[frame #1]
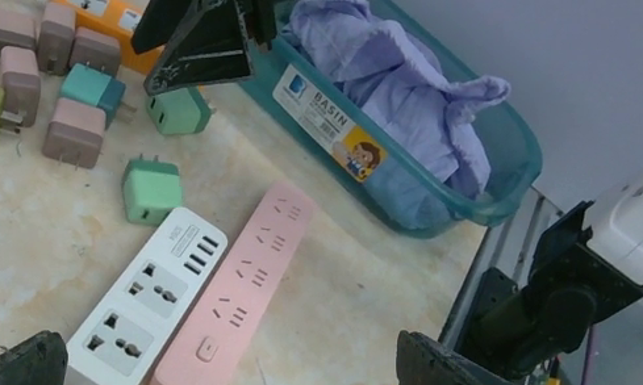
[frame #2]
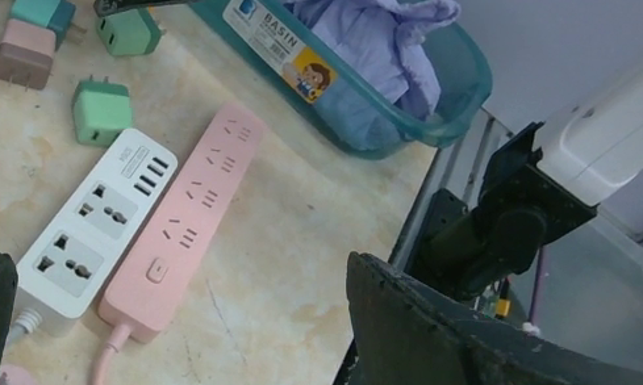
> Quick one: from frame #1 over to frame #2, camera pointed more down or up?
Down.
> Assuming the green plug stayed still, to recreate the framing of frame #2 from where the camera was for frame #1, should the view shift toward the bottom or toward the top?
Toward the bottom.
